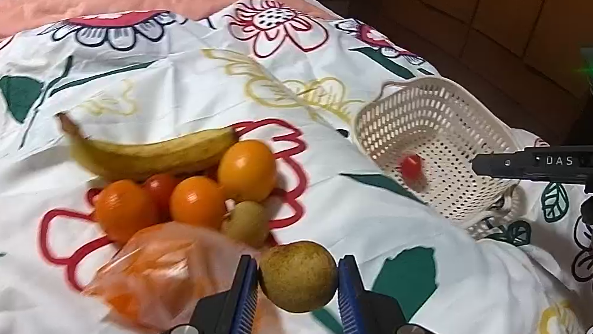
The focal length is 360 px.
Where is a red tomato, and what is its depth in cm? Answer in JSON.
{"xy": [159, 185], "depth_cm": 22.9}
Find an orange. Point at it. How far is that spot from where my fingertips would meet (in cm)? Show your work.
Where the fingertips would meet: at (293, 271), depth ≈ 13.1 cm
Orange: at (247, 166), depth ≈ 22.2 cm
Forward = object depth − fingertip depth = 22.2 − 13.1 = 9.1 cm
Right of the fingertips ≈ -2.9 cm
Down from the fingertips ≈ -4.1 cm
Total distance = √(forward² + right² + down²) = √(9.1² + (-2.9)² + (-4.1)²) = 10.4 cm
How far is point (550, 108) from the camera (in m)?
1.49
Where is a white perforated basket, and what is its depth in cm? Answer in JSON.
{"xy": [430, 118], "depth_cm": 42.7}
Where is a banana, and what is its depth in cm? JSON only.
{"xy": [192, 153], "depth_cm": 24.4}
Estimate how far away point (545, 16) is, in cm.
133.0
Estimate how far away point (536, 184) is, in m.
0.37
